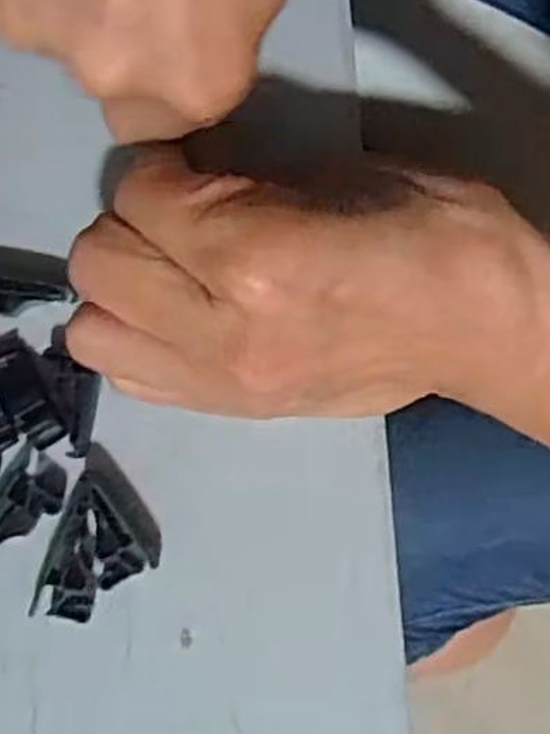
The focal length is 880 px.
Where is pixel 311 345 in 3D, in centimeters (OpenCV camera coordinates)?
(0.8, -0.5, 19.4)

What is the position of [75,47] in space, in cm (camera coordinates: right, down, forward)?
(-4.2, -6.8, 17.9)

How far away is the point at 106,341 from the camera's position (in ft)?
0.68

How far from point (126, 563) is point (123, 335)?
2.46 inches

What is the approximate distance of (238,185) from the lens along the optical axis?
19.0 centimetres

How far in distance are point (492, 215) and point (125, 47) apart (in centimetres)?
9.5

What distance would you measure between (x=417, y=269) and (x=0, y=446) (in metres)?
0.12

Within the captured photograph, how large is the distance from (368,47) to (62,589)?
19.91 inches

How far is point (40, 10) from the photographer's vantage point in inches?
6.96

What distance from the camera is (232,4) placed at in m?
0.18

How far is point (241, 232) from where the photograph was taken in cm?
18.1

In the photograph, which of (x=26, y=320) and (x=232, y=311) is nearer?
(x=232, y=311)

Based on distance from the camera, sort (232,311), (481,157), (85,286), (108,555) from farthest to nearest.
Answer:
(481,157), (108,555), (85,286), (232,311)

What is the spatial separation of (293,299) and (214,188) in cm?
3.1

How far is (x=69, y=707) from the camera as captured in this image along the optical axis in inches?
9.68

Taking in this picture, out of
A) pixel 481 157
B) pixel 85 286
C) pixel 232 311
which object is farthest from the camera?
pixel 481 157

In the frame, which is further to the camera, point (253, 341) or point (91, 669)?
point (91, 669)

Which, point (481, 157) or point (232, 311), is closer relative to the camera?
point (232, 311)

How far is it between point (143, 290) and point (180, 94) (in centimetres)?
4.5

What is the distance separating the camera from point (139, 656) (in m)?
0.26

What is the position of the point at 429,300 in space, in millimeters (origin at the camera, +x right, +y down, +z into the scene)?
(35, -16, 202)

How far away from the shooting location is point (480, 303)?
0.21 m

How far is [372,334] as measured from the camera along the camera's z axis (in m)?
0.20
